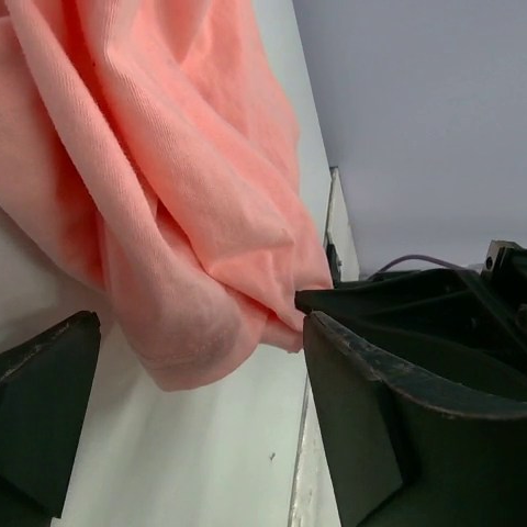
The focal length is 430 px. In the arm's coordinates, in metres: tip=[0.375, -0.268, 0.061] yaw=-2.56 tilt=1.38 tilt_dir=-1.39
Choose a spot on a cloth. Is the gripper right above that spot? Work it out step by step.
Cloth: pixel (169, 145)
Going straight down, the gripper lands at: (201, 316)
Gap right in the image: about -0.024 m
Gap up in the image: about 0.053 m
Image right, in the arm's axes = (cos(yaw), sin(yaw)) = (cos(-2.56), sin(-2.56)) = (-0.836, -0.549)
Image up, in the arm's axes = (-sin(yaw), cos(yaw)) = (0.549, -0.836)
Move = gap right * image right + gap up * image up = -0.024 * (-0.836, -0.549) + 0.053 * (0.549, -0.836) = (0.049, -0.031) m
Target = tip + move = (0.375, -0.268) + (0.049, -0.031) = (0.424, -0.299) m
Distance to move = sqrt(0.049^2 + (-0.031)^2) = 0.058 m
Lined up (within 0.02 m)? 0.058 >= 0.02, so no
